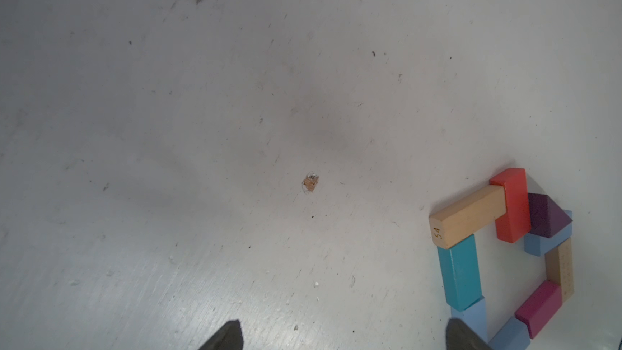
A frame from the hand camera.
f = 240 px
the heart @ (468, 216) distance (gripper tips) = 16.4 cm
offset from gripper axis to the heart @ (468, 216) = right 12.1 cm; down 2.8 cm
